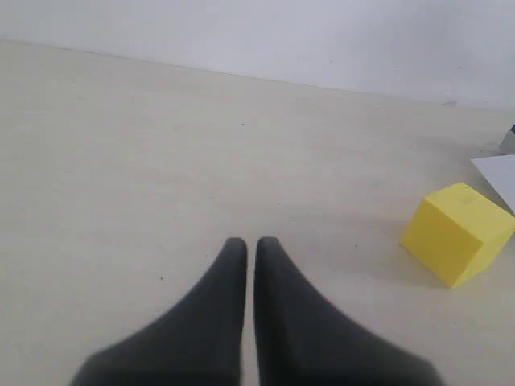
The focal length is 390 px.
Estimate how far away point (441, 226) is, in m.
0.342
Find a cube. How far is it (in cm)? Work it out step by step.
Pixel: (457, 233)
Endpoints: (418, 206), (492, 259)
Span in the image = sqrt((492 - 418)^2 + (259 - 206)^2) = 91 px
Actual span: about 8.1 cm
Depth = focal length * actual span / span in the image = 390 * 8.1 / 91 = 34.7 cm
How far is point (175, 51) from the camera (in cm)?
65.5
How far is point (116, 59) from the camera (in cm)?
65.7
